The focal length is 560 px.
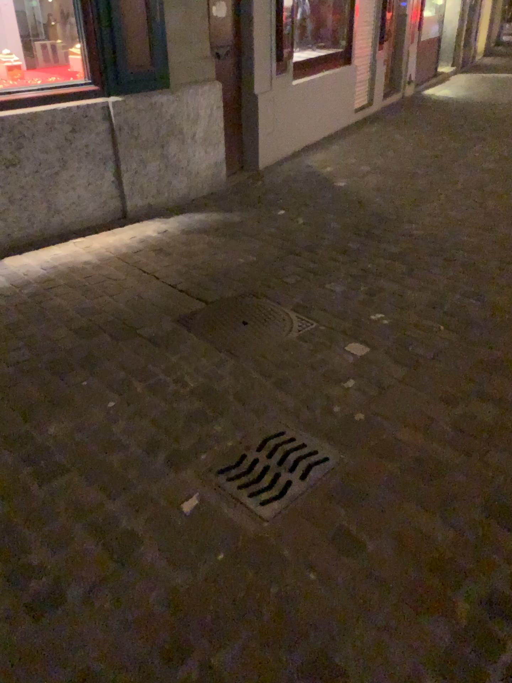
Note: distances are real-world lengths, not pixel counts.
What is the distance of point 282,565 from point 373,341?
1308mm

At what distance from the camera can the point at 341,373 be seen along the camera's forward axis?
2346 millimetres

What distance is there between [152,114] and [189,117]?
1.20 feet

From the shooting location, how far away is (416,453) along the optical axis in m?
1.90

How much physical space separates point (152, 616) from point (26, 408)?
105 centimetres

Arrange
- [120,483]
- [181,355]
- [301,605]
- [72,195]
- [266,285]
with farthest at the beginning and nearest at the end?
[72,195]
[266,285]
[181,355]
[120,483]
[301,605]

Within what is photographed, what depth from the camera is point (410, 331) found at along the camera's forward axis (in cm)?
265

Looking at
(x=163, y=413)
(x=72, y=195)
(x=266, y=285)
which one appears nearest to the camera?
(x=163, y=413)

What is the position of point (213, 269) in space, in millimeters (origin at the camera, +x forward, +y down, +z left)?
(3250, -377, 242)

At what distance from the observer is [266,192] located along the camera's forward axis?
15.0 ft

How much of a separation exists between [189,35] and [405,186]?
2.11m

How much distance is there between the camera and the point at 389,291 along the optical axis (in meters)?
3.02

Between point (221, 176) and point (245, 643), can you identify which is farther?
point (221, 176)

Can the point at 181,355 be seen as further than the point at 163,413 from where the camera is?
Yes

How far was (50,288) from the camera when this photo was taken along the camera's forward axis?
304 centimetres

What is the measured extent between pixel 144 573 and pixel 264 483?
474mm

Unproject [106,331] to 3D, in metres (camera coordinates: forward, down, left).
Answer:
(2.62, -0.02, 0.70)

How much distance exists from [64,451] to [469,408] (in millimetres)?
1480

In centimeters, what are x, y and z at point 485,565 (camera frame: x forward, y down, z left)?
(148, 62, -61)

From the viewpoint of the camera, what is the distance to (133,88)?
369 centimetres

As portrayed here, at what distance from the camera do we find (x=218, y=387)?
225 cm

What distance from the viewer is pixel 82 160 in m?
3.59

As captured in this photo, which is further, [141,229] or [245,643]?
[141,229]
